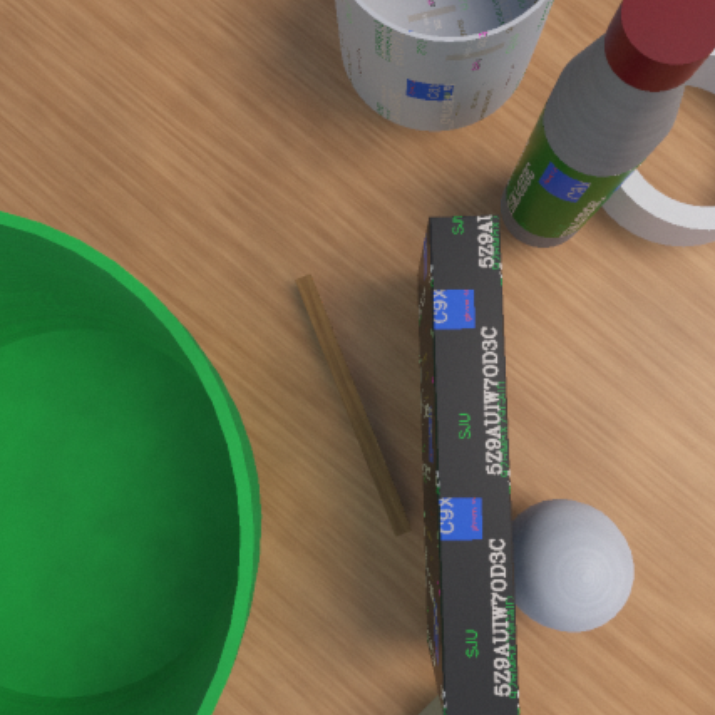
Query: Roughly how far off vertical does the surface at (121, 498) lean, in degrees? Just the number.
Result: 90
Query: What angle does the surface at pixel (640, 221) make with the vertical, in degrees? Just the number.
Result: 0
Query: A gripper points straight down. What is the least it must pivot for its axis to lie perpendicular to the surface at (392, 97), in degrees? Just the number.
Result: 89
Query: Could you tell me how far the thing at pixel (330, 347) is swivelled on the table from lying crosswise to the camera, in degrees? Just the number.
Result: 69
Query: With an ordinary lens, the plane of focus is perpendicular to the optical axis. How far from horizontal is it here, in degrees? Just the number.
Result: 8
